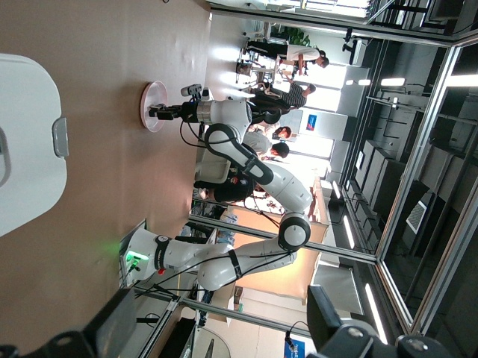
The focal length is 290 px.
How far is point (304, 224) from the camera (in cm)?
90.9
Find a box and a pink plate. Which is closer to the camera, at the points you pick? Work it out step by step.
Box: at (26, 142), depth ≈ 40.4 cm
Pink plate: at (148, 103), depth ≈ 101.3 cm
Depths: 40.4 < 101.3
Closer to the camera: box
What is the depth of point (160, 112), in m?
1.039
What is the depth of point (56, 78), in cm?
61.7
